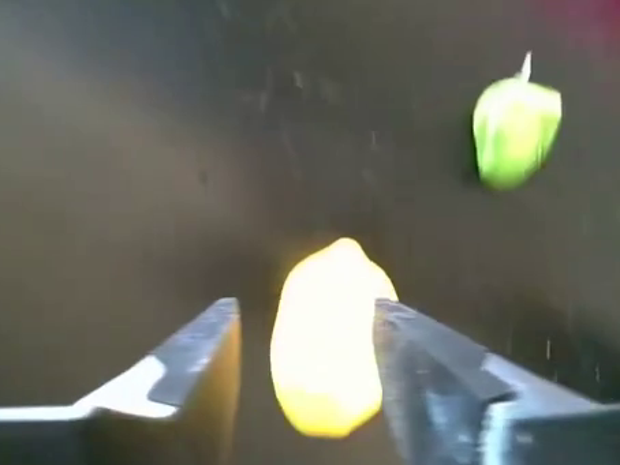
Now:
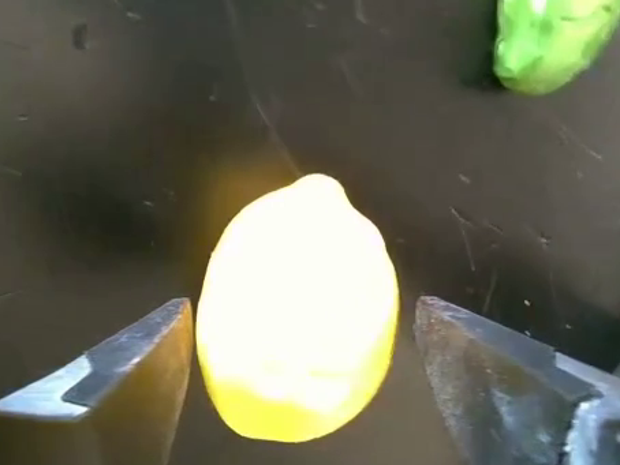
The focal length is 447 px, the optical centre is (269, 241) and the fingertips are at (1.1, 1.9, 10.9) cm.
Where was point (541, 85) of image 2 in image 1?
[507, 180]
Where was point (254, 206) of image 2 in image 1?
[303, 263]
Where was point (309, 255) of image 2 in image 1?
[340, 291]
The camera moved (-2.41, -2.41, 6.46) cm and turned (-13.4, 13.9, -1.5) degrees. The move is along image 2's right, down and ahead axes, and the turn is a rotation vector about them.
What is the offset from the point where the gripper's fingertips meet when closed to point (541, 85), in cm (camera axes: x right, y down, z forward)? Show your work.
In image 1: (507, 180)
Lens distortion: small
Without the rotation = (507, 180) rotated by (13.4, -13.9, 1.5) degrees = (393, 84)
Disparity in x = 393 - 541 = -148 px
Pixels from centre = 393 - 269 = 124 px
Depth = (focal length * move right - pixels from centre * move ahead) / disparity = (447 * (-2.41) - 124 * 6.46) / (-148) = (-1077.27 - 801.04) / (-148) = -1878.31 / (-148) = 12.7 cm
Right of the camera = (x - centre x) * depth / focal length = (541 - 269) * 12.7 / 447 = 7.7 cm
Down from the camera = (y - centre y) * depth / focal length = (85 - 241) * 12.7 / 447 = -4.4 cm
Offset = (right, down, depth) - fingertips = (7.7, -4.4, 12.7) - (1.1, 1.9, 10.9) = (6.6, -6.3, 1.8) cm
Would the fingertips close on that exact spot? no
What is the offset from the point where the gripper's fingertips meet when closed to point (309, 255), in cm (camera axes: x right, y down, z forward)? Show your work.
In image 1: (340, 291)
Lens distortion: small
Without the rotation = (340, 291) rotated by (13.4, -13.9, 1.5) degrees = (230, 186)
Disparity in x = 230 - 309 = -79 px
Pixels from centre = 230 - 269 = -39 px
Depth = (focal length * move right - pixels from centre * move ahead) / disparity = (447 * (-2.41) - (-39) * 6.46) / (-79) = (-1077.27 - (-251.94)) / (-79) = -825.33 / (-79) = 10.4 cm
Right of the camera = (x - centre x) * depth / focal length = (309 - 269) * 10.4 / 447 = 0.9 cm
Down from the camera = (y - centre y) * depth / focal length = (255 - 241) * 10.4 / 447 = 0.3 cm
Offset = (right, down, depth) - fingertips = (0.9, 0.3, 10.4) - (1.1, 1.9, 10.9) = (-0.2, -1.6, -0.5) cm
Would the fingertips close on that exact spot? maybe
